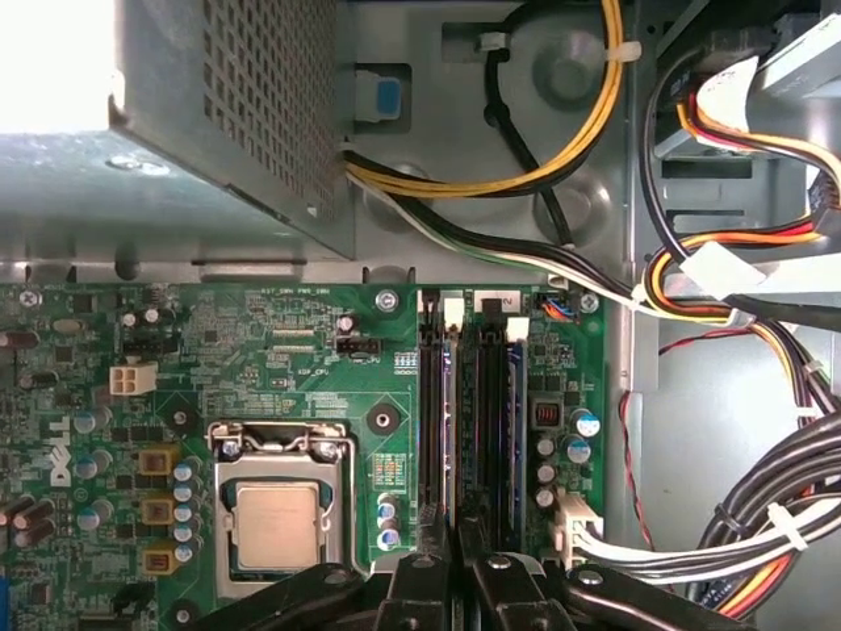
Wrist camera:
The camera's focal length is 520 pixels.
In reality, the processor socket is 3.1 cm wide.
